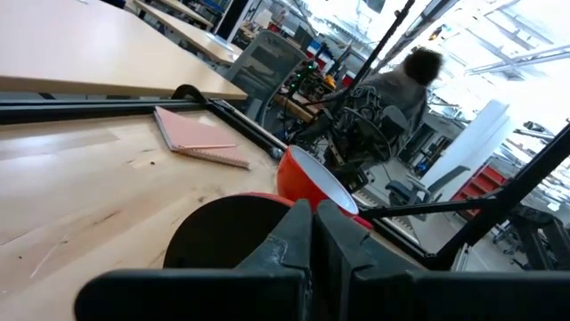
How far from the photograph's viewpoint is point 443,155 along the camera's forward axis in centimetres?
449.0

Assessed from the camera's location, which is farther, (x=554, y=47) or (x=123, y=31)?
(x=554, y=47)

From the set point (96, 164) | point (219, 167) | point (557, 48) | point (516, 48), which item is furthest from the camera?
point (516, 48)

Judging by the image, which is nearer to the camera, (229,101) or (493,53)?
(229,101)

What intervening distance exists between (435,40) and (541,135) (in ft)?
7.069

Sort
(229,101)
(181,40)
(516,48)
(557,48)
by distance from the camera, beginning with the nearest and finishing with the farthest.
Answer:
(229,101)
(181,40)
(557,48)
(516,48)

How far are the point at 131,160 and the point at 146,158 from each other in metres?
0.027

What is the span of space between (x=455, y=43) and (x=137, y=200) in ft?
17.613

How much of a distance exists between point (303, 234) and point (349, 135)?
0.527 metres

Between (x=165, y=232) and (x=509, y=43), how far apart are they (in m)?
5.305

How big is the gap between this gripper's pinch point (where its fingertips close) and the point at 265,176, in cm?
51.2

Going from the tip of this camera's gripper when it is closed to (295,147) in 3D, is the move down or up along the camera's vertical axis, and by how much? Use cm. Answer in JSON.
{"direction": "up", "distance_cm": 3.9}

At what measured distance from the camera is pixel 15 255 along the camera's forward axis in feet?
0.714

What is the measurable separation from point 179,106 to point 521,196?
2.694 feet

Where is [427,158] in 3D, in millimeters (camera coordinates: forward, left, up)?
(4621, -2265, 80)

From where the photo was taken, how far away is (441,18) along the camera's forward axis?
4.298 meters

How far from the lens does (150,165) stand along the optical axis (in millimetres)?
411

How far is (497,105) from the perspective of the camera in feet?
14.015

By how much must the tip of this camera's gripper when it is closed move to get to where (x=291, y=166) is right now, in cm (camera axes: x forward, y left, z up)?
(21.4, 0.5, 1.6)

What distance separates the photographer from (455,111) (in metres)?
4.760

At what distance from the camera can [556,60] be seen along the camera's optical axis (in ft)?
12.354

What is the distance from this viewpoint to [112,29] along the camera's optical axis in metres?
0.976

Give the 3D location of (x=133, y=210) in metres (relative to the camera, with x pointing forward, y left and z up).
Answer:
(0.322, 0.173, -0.053)

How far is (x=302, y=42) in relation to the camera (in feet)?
13.667

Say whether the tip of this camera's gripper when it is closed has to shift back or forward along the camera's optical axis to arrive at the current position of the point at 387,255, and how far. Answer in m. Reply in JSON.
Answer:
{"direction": "back", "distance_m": 0.046}

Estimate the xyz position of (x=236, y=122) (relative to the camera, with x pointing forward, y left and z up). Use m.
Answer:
(0.772, 0.135, 0.108)

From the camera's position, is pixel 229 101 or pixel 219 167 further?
pixel 229 101
